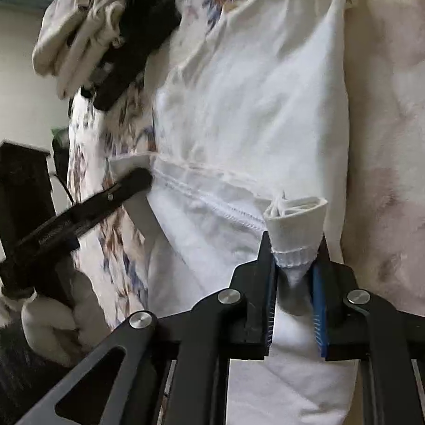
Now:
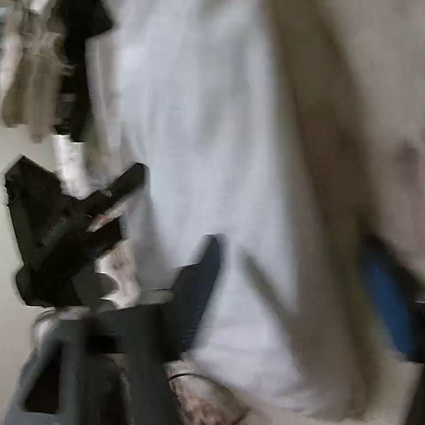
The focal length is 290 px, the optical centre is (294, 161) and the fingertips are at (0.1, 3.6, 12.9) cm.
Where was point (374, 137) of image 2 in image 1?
[414, 204]
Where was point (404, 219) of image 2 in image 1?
[422, 273]
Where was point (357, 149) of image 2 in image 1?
[398, 210]
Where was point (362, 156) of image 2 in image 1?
[401, 217]
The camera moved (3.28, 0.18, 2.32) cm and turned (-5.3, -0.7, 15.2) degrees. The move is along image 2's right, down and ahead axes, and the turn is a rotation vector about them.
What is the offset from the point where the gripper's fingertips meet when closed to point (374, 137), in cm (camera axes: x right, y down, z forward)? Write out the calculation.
Same point in image 1: (414, 204)
Lens distortion: too large to triangulate
Estimated depth ≈ 11.7 cm
Right of the camera = (x − centre x) × depth / focal length = (374 − 294) × 11.7 / 290 = 3.2 cm
Down from the camera = (y − centre y) × depth / focal length = (137 − 161) × 11.7 / 290 = -1.0 cm
From the fingertips = (right, down, depth) − fingertips = (3.2, -1.0, 11.7) − (0.1, 3.6, 12.9) = (3.1, -4.6, -1.2) cm
Between the fingers? no
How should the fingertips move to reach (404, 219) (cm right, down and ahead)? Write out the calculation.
Same point in image 1: (422, 273)
Lens distortion: too large to triangulate
Estimated depth ≈ 11.2 cm
Right of the camera ≈ 4.5 cm
Down from the camera ≈ 2.4 cm
From the fingertips = (right, down, depth) − fingertips = (4.5, 2.4, 11.2) − (0.1, 3.6, 12.9) = (4.4, -1.2, -1.7) cm
Between the fingers? maybe
